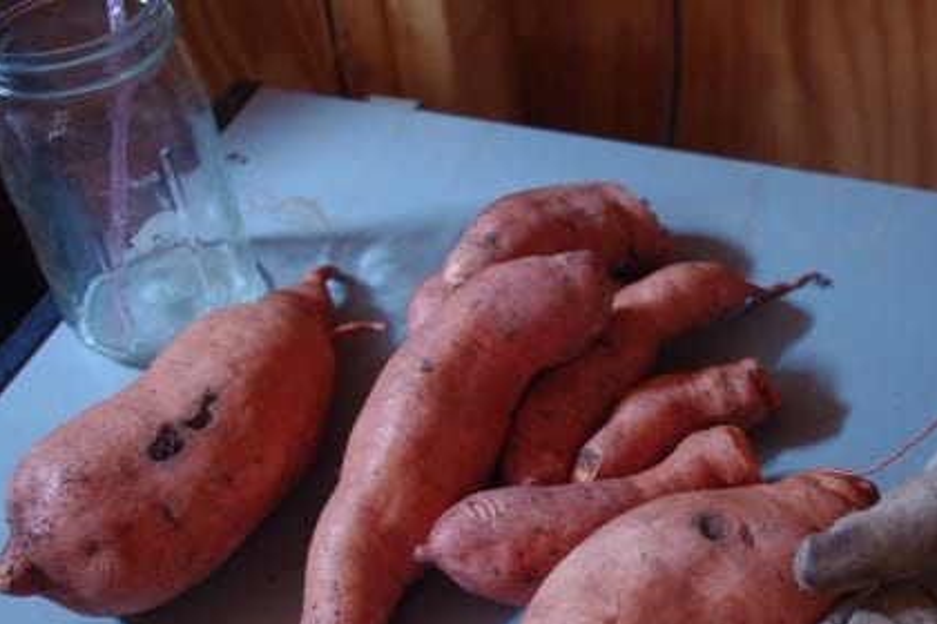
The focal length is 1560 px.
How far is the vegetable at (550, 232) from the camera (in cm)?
74.3
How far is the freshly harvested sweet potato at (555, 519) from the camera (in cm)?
63.1
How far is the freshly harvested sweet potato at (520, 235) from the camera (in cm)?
74.3
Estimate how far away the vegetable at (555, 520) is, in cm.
63.1
